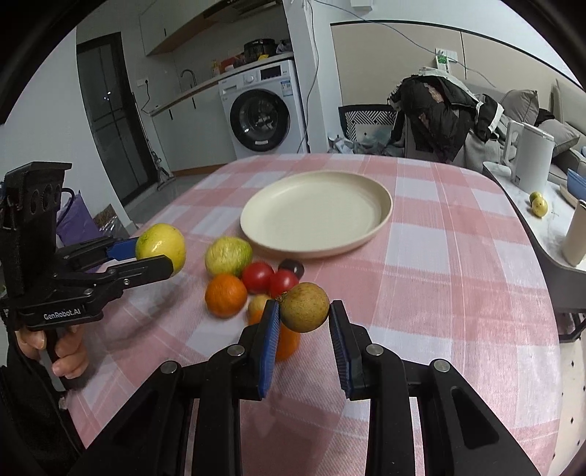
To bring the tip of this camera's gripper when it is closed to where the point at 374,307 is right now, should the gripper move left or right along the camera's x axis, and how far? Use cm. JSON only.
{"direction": "right", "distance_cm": 6.3}

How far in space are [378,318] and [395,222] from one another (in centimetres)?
14.3

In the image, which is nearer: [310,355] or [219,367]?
[219,367]

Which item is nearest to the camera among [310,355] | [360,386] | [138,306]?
[360,386]

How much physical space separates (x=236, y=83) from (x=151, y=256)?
1617mm

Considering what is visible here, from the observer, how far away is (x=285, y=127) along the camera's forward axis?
1.32 metres

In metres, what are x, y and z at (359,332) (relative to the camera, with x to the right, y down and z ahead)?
(0.025, 0.034, 0.090)

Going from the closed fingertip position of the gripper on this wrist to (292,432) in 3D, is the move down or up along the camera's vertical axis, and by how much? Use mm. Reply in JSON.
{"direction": "down", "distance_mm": 88}

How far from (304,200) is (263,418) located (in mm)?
289

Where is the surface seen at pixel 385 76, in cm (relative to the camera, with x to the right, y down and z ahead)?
(69.4, -146.3, 134.2)

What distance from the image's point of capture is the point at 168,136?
5.946 feet

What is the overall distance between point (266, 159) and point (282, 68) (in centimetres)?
106.5

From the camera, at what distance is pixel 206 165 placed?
1.91m

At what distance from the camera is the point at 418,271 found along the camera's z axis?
210 millimetres

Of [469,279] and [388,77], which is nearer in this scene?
[469,279]

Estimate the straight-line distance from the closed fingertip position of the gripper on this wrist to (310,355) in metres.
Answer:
0.06

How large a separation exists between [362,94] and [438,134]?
1.07 m

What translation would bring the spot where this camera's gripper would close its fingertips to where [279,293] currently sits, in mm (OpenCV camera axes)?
(-20, -2, 58)

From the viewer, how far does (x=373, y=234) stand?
22.9 centimetres

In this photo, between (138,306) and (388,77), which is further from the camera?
(388,77)

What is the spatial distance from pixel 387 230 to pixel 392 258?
0.157ft

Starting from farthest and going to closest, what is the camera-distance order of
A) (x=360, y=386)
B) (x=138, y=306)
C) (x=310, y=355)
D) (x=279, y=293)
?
(x=138, y=306), (x=279, y=293), (x=310, y=355), (x=360, y=386)

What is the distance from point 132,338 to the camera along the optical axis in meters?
0.19

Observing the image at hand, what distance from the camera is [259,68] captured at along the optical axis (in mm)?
1086

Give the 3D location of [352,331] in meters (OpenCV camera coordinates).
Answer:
(0.022, 0.034, 0.091)

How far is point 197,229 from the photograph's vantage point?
1.090 ft

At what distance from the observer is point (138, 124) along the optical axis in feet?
5.24
